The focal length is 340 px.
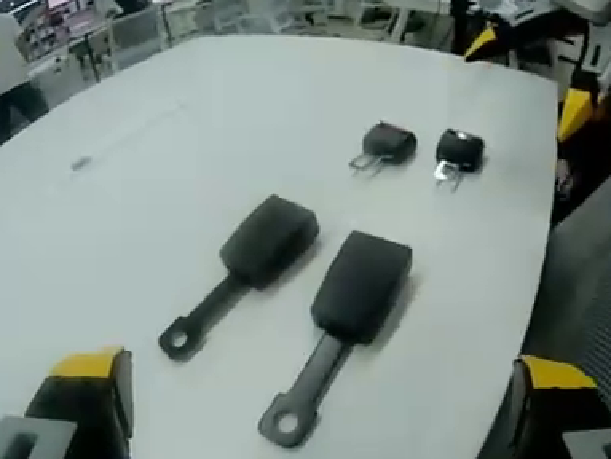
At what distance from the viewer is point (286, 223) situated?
0.863 feet

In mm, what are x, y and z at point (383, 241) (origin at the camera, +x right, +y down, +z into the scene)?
(56, 9, 239)

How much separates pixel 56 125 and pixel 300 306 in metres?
0.691

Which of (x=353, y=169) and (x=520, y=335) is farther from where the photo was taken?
(x=353, y=169)

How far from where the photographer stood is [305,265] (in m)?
0.263

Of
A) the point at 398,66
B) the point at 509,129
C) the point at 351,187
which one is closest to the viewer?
the point at 351,187

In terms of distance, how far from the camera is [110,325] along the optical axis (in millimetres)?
231

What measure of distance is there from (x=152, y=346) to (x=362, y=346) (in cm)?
14.8

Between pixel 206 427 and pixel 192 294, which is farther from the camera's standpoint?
pixel 192 294

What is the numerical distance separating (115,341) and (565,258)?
370mm

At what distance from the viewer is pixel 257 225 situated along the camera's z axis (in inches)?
10.16

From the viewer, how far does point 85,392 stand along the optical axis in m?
0.071

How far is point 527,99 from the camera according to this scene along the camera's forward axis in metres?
0.454

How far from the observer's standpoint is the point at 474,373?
18.4 centimetres

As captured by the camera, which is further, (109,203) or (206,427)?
(109,203)

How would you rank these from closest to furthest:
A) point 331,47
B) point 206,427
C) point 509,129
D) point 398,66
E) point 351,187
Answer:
point 206,427 → point 351,187 → point 509,129 → point 398,66 → point 331,47

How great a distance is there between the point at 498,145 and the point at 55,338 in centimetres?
51.1

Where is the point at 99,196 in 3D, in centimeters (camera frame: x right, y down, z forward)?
(-25.0, -3.3, 35.5)

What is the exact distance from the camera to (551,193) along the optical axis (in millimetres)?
292

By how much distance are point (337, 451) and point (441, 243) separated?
18.0 cm

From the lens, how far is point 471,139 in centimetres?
32.8

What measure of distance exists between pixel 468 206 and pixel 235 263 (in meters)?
0.214

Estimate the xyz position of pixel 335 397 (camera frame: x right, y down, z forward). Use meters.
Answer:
(0.017, 0.103, 0.187)
